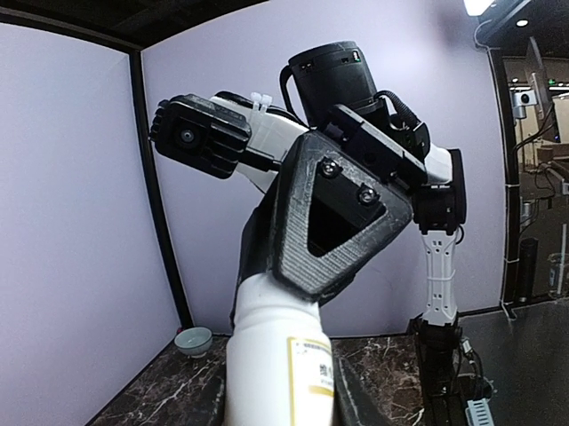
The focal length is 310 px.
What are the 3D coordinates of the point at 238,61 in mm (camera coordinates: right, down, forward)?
(-104, -414, 753)

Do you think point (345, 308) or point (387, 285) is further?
point (345, 308)

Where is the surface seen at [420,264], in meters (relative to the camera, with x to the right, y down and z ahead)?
(0.379, 0.134, 0.737)

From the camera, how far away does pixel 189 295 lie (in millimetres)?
976

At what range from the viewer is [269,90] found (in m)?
0.748

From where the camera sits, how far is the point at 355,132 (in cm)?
14.2

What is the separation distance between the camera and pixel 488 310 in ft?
2.275

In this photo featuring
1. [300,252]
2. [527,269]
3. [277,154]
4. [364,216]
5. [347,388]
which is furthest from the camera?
[527,269]

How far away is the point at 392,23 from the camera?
61.8cm

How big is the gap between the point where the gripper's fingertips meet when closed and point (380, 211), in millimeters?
79

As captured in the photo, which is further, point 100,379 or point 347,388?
point 100,379

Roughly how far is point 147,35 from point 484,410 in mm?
3562

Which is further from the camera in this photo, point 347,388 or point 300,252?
point 300,252

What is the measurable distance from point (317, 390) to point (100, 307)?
0.773 metres

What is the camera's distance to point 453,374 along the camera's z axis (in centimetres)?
50.7

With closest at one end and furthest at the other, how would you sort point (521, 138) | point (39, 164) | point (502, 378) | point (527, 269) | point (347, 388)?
point (347, 388) → point (502, 378) → point (39, 164) → point (521, 138) → point (527, 269)

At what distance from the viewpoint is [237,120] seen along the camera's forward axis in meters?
0.158

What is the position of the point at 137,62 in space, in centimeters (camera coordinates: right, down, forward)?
(-45.2, -49.2, 83.3)

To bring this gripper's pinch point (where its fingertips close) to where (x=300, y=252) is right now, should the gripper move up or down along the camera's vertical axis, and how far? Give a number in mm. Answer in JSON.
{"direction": "up", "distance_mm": 42}

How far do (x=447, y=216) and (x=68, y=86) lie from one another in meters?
0.896

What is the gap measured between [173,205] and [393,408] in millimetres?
808

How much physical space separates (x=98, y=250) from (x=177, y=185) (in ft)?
1.038

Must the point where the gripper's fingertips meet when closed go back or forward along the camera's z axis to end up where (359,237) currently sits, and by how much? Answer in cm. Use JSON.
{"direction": "forward", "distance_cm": 2.1}

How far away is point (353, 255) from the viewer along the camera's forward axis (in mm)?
106

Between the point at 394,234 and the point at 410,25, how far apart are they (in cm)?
73.6

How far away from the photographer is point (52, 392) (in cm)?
45.7

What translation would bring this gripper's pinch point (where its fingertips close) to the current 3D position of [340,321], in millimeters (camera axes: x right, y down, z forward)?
(183, 259, 745)
